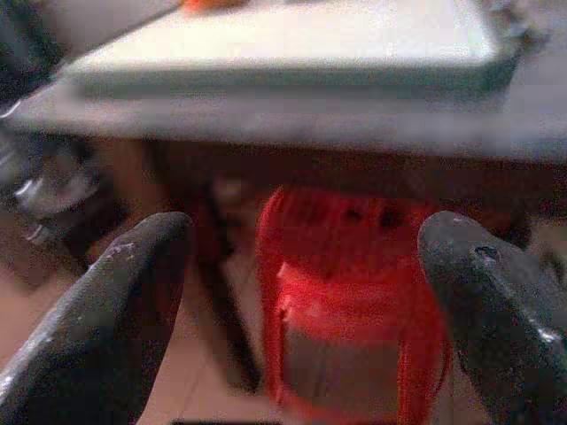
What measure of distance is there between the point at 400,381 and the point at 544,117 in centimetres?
45.4

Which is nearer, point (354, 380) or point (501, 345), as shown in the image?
point (501, 345)

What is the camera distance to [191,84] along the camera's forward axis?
0.286m

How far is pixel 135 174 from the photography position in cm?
34.0

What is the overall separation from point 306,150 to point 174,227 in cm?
15.5

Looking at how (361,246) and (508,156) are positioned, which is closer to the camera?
(508,156)

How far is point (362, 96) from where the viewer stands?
0.226m

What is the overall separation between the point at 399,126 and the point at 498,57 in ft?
0.237

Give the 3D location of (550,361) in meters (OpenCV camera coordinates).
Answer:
(0.042, 0.024, 0.058)

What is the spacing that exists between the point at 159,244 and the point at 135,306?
1.5 cm

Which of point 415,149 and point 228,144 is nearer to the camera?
point 415,149

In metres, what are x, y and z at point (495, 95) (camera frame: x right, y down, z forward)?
(0.121, -0.067, 0.209)

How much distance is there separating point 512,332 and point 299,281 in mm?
383

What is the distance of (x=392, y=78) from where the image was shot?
0.225 meters

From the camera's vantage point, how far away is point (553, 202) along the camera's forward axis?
215 mm

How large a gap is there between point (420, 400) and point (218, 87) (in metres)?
0.545

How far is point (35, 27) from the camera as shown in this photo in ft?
2.764

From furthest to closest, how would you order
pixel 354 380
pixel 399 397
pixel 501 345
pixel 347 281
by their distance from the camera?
pixel 354 380 > pixel 399 397 > pixel 347 281 > pixel 501 345

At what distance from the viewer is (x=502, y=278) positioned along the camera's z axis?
0.067 m

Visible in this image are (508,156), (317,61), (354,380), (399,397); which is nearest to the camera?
(508,156)

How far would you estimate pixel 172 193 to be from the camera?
0.356 meters

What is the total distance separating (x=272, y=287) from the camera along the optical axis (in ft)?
1.553

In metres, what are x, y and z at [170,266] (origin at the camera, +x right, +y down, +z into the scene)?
(-0.026, 0.012, 0.081)
